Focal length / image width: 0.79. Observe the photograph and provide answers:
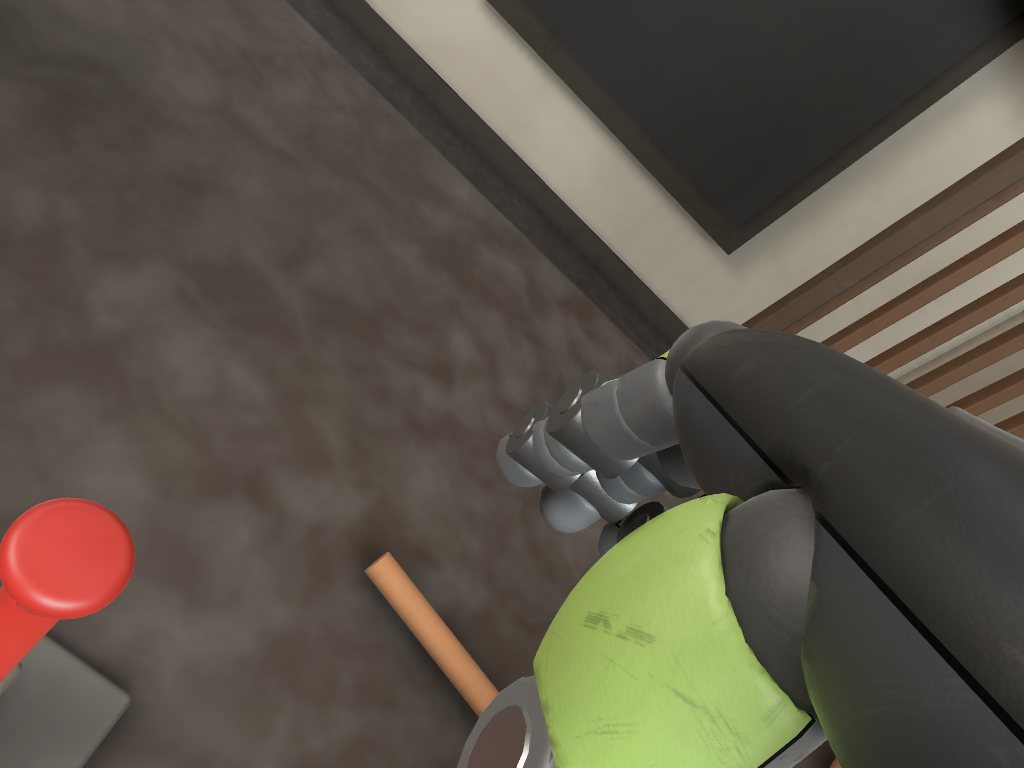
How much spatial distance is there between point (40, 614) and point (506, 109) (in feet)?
7.164

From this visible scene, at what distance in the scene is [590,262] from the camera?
238.7cm

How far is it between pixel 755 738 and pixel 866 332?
132.1 cm

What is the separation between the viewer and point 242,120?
534 mm

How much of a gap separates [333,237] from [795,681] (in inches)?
19.33

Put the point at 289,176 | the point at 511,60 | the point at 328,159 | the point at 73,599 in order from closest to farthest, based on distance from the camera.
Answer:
1. the point at 73,599
2. the point at 289,176
3. the point at 328,159
4. the point at 511,60

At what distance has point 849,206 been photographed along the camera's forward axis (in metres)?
2.083

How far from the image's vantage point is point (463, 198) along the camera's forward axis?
2.164 ft

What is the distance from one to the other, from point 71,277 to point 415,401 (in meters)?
0.200

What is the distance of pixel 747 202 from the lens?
81.35 inches

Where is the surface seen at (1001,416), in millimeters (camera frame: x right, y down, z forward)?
(1139, 76, 1890)

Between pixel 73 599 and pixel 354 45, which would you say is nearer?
pixel 73 599

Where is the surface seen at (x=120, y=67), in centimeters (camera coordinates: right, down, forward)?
(-23.5, -19.0, 48.7)

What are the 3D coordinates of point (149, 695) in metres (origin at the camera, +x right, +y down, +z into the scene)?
(-0.145, 0.125, 0.326)

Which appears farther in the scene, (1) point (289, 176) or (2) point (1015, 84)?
(2) point (1015, 84)

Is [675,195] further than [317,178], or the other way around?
[675,195]

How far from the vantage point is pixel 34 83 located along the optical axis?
440mm

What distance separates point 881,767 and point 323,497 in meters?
0.384

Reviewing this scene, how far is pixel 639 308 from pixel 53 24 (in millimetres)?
2060

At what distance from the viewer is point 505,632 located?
1.512 feet

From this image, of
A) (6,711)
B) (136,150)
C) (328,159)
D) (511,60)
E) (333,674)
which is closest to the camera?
(6,711)

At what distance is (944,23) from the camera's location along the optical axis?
5.646 ft

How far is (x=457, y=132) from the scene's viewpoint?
2.279 m
